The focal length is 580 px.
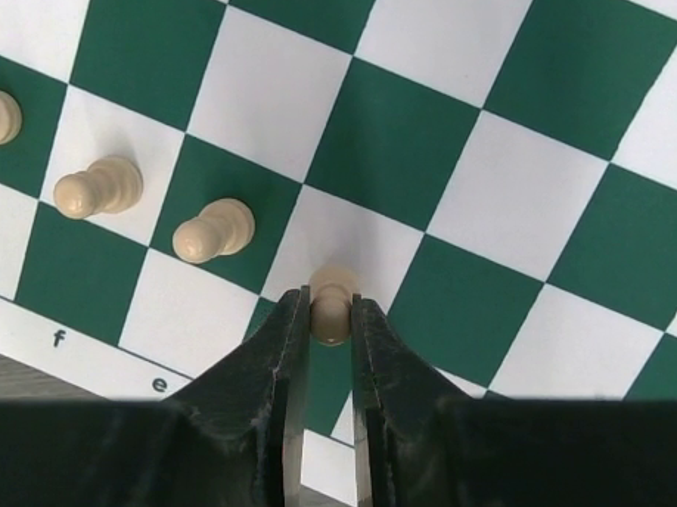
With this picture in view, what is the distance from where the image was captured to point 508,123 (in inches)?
5.93

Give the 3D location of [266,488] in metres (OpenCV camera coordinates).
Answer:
(-0.009, 0.028, 0.069)

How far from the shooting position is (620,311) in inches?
6.33

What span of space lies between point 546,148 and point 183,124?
9.9cm

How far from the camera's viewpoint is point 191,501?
47mm

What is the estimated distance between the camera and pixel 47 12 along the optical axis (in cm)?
15.7

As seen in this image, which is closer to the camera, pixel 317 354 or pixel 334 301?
pixel 334 301

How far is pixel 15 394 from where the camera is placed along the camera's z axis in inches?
7.72

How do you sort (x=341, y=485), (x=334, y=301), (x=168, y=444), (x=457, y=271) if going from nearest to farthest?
1. (x=168, y=444)
2. (x=334, y=301)
3. (x=457, y=271)
4. (x=341, y=485)

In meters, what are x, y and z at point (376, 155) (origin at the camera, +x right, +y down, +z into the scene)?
(0.010, -0.027, 0.157)

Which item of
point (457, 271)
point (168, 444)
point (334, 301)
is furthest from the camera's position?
point (457, 271)

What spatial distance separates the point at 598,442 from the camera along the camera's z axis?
33 millimetres

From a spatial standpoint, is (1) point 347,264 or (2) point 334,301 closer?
(2) point 334,301

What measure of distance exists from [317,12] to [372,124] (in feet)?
0.10

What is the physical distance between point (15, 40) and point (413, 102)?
0.11 metres

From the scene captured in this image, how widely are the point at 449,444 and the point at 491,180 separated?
0.13 m

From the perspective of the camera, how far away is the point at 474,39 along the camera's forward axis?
0.478 feet

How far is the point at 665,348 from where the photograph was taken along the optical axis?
16.2 centimetres

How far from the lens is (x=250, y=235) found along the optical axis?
0.536 ft

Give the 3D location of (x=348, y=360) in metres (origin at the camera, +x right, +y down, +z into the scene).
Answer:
(0.003, 0.032, 0.175)

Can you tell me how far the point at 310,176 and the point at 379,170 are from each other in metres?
0.02

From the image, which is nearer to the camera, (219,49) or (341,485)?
(219,49)

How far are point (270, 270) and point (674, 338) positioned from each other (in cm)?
11.6
